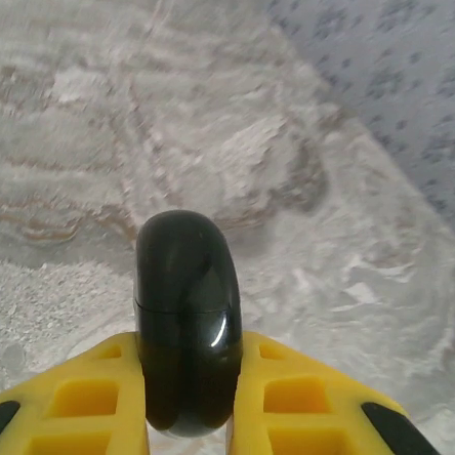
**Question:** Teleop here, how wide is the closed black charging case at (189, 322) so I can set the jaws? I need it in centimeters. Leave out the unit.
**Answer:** 1.9

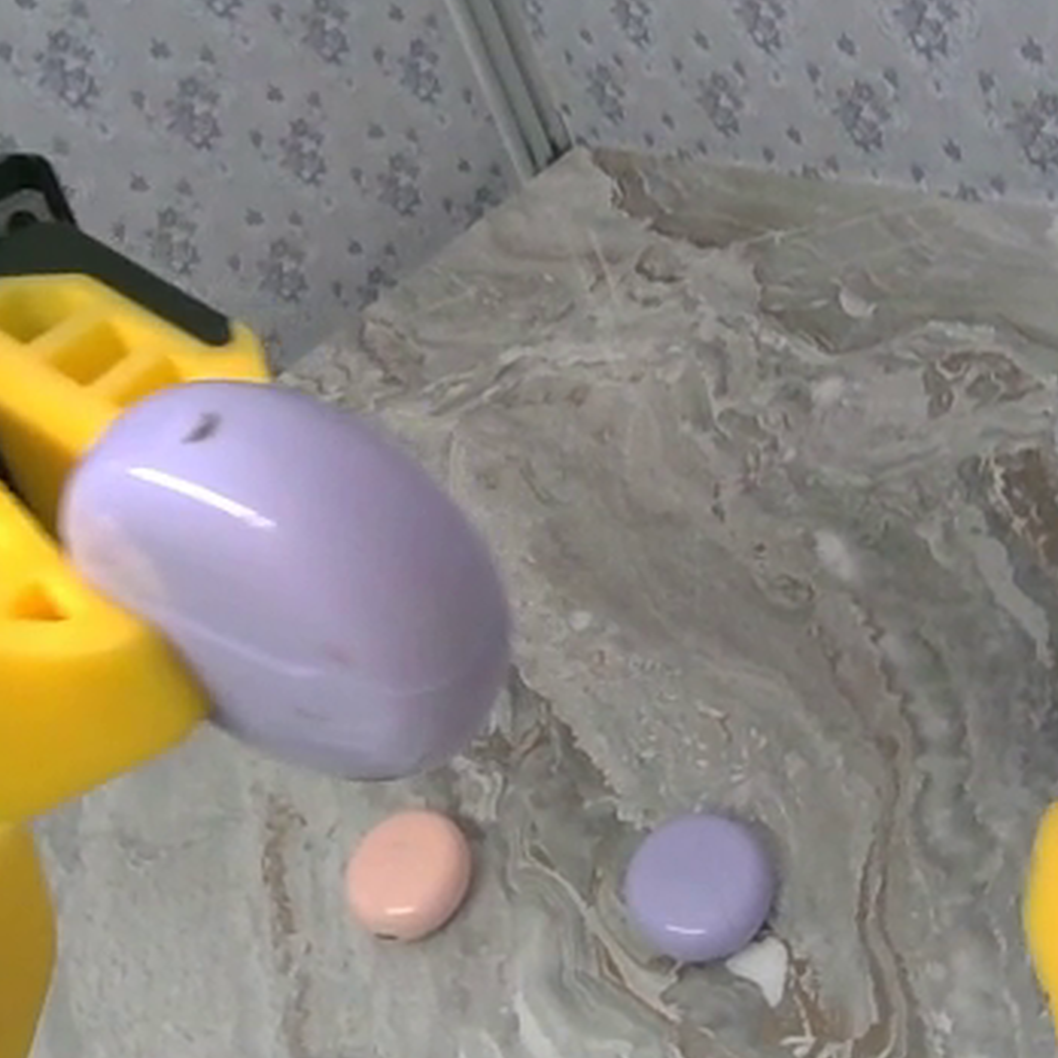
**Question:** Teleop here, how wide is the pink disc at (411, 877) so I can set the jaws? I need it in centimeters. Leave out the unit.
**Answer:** 4.8

